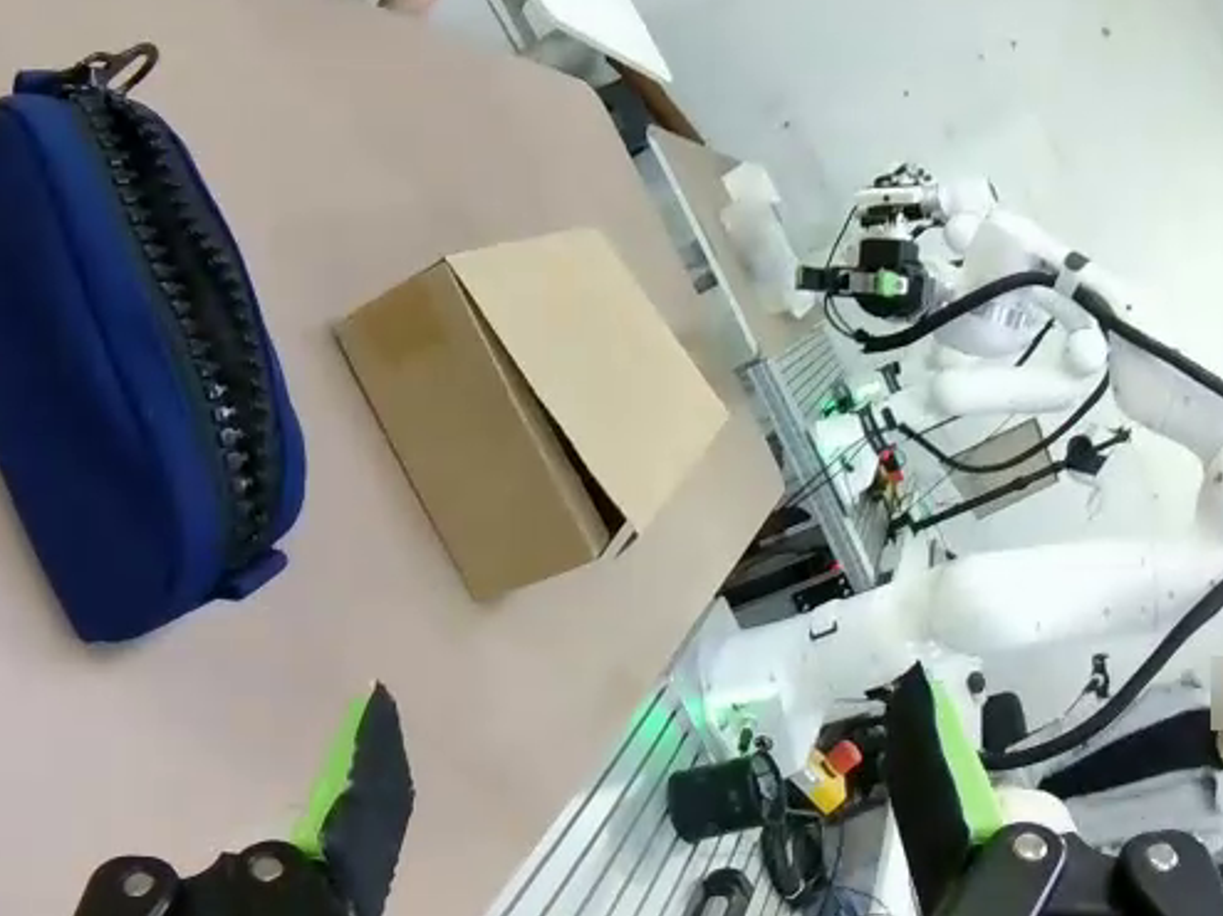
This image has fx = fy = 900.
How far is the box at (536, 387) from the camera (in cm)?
49.3
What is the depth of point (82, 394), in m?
0.238
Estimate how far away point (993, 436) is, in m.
2.448
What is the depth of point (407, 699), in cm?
43.3
